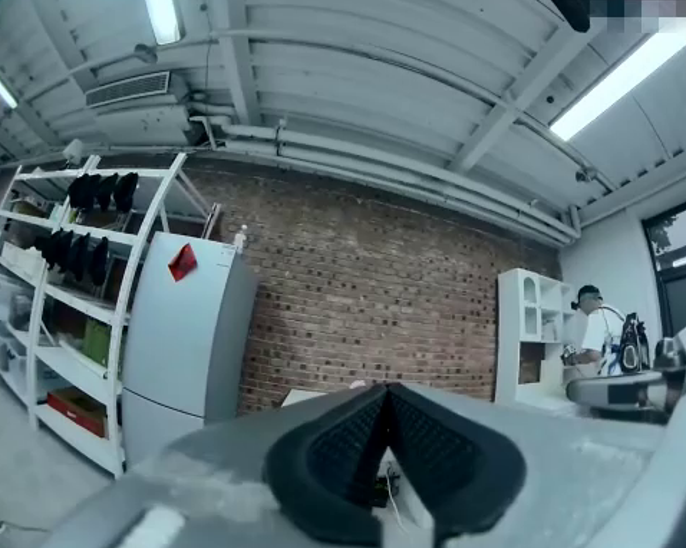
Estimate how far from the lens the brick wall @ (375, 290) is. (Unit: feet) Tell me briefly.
From where the picture was taken, the brick wall @ (375, 290) is about 5.4 ft away.
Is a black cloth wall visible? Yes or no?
No.
